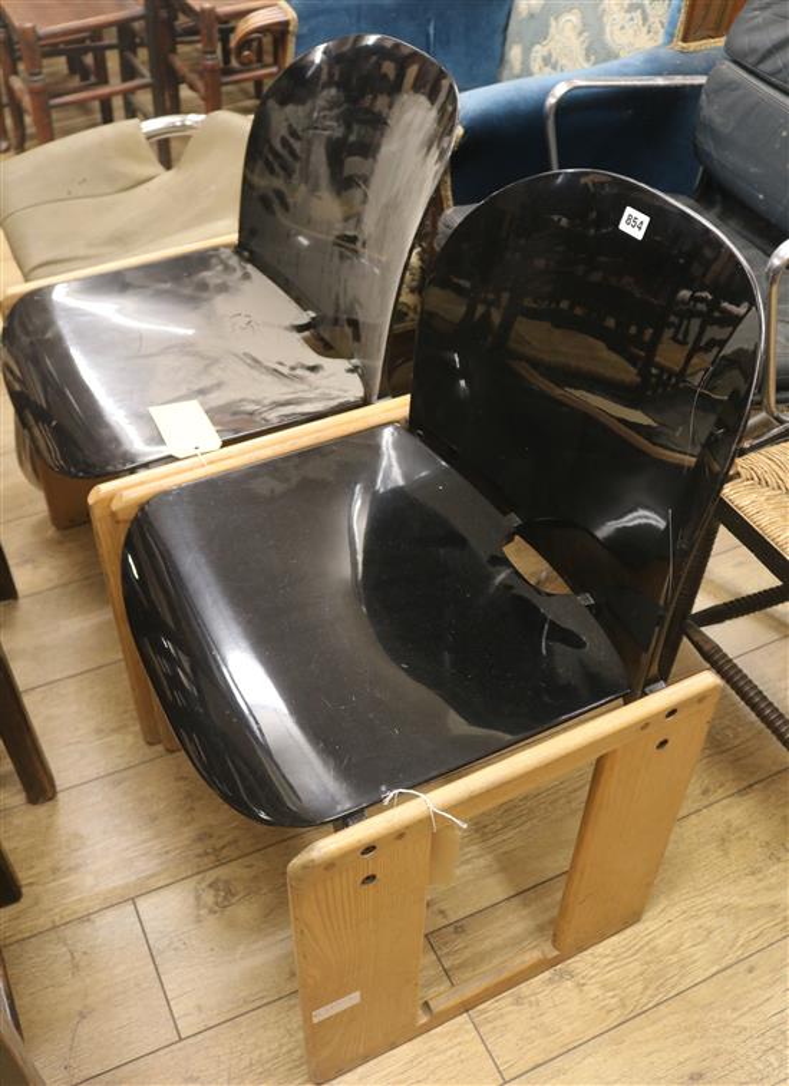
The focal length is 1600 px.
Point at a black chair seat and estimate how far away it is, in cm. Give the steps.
Location: (347, 629)
Edge pixels: (128, 598), (623, 672)
Size in pixels = sqrt((623 - 128)**2 + (672 - 598)**2) = 501 px
Actual size ~ 50.7 cm
Distance from the camera = focal length * actual size / size in pixels = 1600 * 50.7 / 501 = 161.9 cm
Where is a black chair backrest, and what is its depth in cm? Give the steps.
Location: (591, 385)
Edge pixels: (553, 174), (647, 682)
Size in pixels = sqrt((647 - 553)**2 + (682 - 174)**2) = 517 px
Actual size ~ 51.6 cm
Distance from the camera = focal length * actual size / size in pixels = 1600 * 51.6 / 517 = 159.7 cm
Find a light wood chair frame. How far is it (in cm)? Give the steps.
Location: (416, 844)
Edge pixels: (112, 482), (571, 953)
Size in pixels = sqrt((571 - 112)**2 + (953 - 482)**2) = 658 px
Actual size ~ 65.6 cm
Distance from the camera = focal length * actual size / size in pixels = 1600 * 65.6 / 658 = 159.5 cm
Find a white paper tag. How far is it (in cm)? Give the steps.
Location: (185, 428)
Edge pixels: (148, 408), (220, 448)
Size in pixels = sqrt((220 - 148)**2 + (448 - 408)**2) = 82 px
Actual size ~ 9.6 cm
Distance from the camera = focal length * actual size / size in pixels = 1600 * 9.6 / 82 = 187.3 cm
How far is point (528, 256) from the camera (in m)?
1.631
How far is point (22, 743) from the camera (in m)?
1.906
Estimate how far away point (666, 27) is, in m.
2.527
